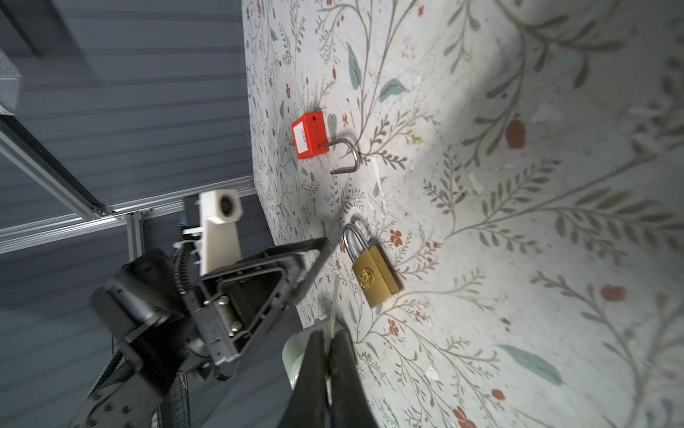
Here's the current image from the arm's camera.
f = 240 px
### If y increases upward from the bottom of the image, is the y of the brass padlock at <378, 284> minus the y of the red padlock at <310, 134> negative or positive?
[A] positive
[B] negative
[B]

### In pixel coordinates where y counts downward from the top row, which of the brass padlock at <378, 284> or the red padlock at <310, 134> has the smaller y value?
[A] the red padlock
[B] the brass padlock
[A]

